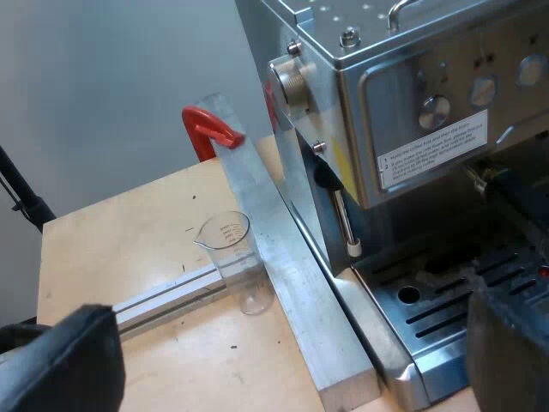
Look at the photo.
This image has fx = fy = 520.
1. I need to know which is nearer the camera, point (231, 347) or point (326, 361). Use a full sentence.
Depth-wise, of point (231, 347) and point (326, 361), the nearer is point (326, 361).
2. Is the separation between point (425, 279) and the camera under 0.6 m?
yes
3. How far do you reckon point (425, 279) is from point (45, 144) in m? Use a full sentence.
The distance of point (425, 279) from point (45, 144) is about 1.080 m.
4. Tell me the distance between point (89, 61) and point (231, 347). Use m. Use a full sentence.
Between point (89, 61) and point (231, 347), the distance is 0.897 m.
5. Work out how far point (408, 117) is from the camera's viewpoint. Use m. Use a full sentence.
In this image, the depth of point (408, 117) is roughly 0.281 m.
